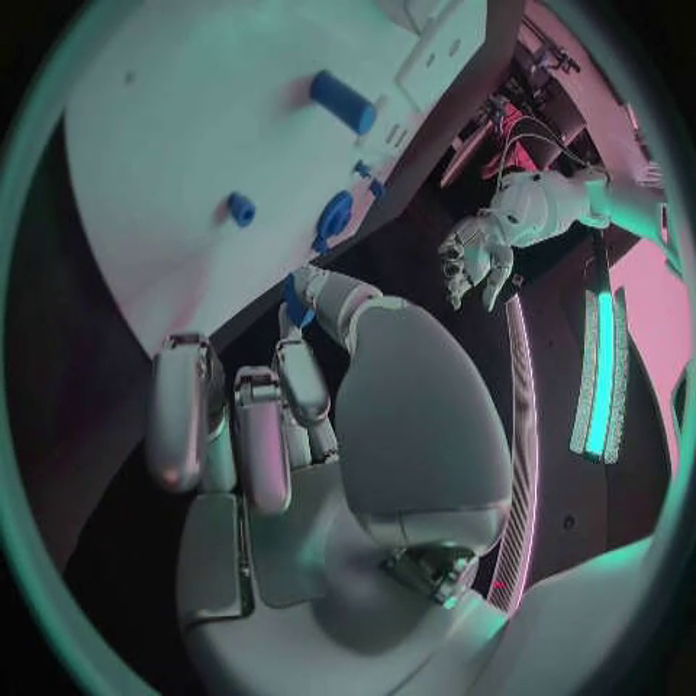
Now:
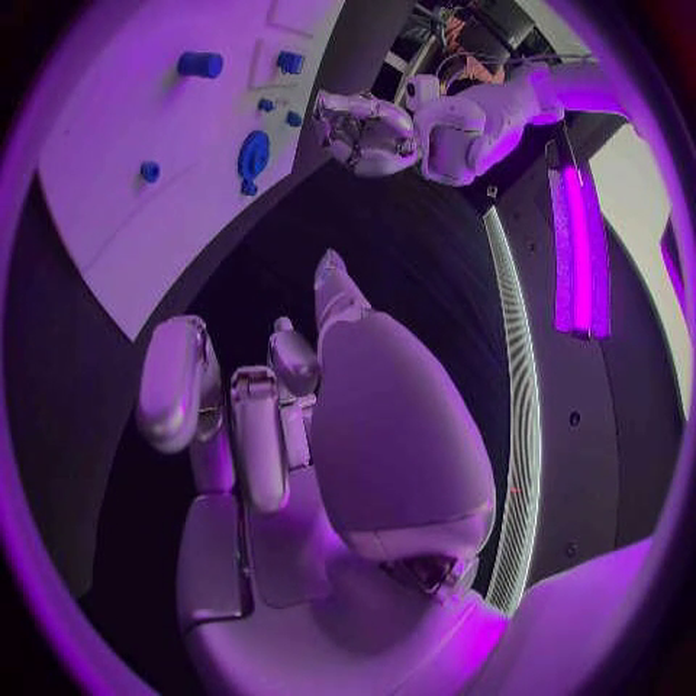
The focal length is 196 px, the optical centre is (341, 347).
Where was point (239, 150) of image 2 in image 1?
[326, 205]
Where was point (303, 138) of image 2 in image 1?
[372, 208]
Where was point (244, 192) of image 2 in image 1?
[315, 247]
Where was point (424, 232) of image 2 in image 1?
[451, 310]
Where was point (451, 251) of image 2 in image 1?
[473, 333]
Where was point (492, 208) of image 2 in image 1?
[515, 295]
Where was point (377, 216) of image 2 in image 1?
[411, 285]
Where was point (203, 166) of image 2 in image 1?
[290, 214]
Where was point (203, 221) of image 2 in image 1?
[271, 269]
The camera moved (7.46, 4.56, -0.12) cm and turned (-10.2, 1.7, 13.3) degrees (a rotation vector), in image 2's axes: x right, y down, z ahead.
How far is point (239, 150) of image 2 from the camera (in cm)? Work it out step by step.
Same point in image 1: (326, 205)
Lens distortion: too large to triangulate
Depth ≈ 19.0 cm
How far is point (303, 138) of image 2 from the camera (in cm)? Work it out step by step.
Same point in image 1: (372, 208)
Lens distortion: too large to triangulate
Depth ≈ 32.7 cm
